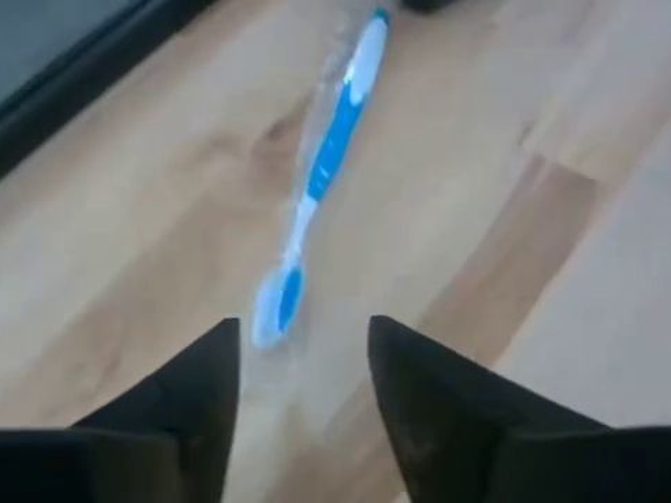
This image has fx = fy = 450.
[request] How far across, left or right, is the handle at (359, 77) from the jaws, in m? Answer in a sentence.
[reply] To be in line with the handle at (359, 77), the fingertips should slide 0.032 m right.
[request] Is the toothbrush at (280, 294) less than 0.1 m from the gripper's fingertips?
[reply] Yes
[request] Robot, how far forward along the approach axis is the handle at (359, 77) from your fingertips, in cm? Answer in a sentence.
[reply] The approach depth from the fingertips to the handle at (359, 77) is about 13.2 cm.
